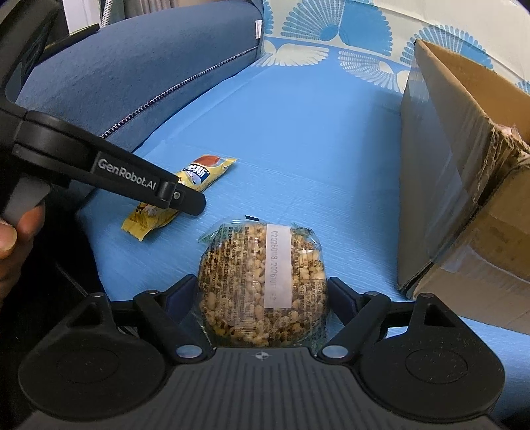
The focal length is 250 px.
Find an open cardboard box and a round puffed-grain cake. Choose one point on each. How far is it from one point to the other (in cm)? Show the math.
Open cardboard box: at (440, 172), depth: about 11.6 cm
Round puffed-grain cake: at (263, 281), depth: about 11.9 cm
Offset across the image: about 12.0 cm
Depth offset = 11.9 - 11.6 = 0.3 cm
Distance = sqrt(offset across the image^2 + depth offset^2) = sqrt(12.0^2 + 0.3^2) = 12.0 cm
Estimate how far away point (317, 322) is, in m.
0.11
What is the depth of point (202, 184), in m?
0.21
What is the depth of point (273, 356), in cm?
5.6
